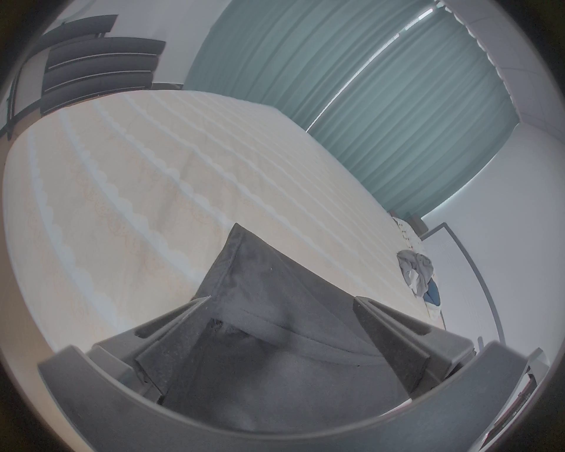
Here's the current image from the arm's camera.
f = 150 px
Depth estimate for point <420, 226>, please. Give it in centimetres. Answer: About 137.8 centimetres.
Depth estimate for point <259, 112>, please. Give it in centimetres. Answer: About 67.1 centimetres.
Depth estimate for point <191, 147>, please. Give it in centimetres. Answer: About 22.1 centimetres.
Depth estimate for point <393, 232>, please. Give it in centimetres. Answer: About 91.3 centimetres.
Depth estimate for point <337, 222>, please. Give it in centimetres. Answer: About 39.9 centimetres.
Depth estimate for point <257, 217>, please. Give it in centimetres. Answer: About 22.6 centimetres.
